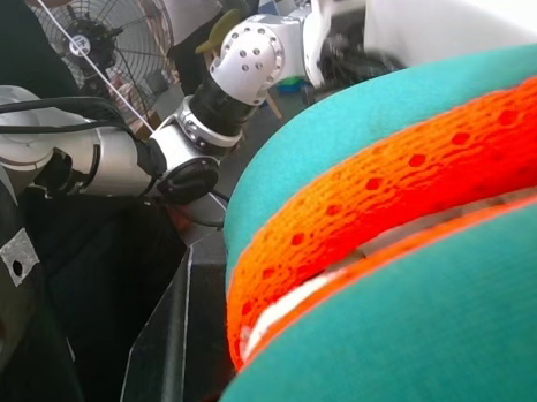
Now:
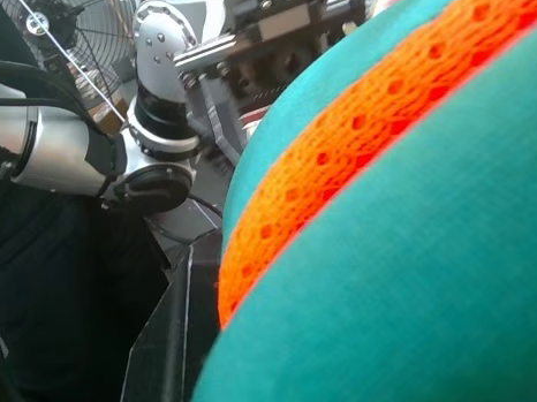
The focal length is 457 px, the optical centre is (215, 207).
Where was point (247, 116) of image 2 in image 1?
hidden
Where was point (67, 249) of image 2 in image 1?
[111, 262]
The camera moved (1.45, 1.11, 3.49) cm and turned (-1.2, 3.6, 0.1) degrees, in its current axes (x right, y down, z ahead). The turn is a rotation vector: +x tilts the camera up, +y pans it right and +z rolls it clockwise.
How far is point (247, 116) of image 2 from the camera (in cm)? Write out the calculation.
Match in image 1: hidden, so can't triangulate
Depth ≈ 18.5 cm
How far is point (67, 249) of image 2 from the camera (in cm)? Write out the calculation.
Match in image 1: (111, 262)
Lens distortion: small
Without the rotation = (111, 262) rotated by (1.2, -3.6, -0.1) degrees = (81, 253)
Disparity in x = 81 − 67 = 14 px
Pixels from centre = 81 − 215 = -134 px
Depth = (focal length × move right − pixels from centre × move ahead) / disparity = (457 × 1.45 − (-134) × 3.49) / 14 = (662.65 − (-467.66)) / 14 = 1130.31 / 14 = 80.7 cm
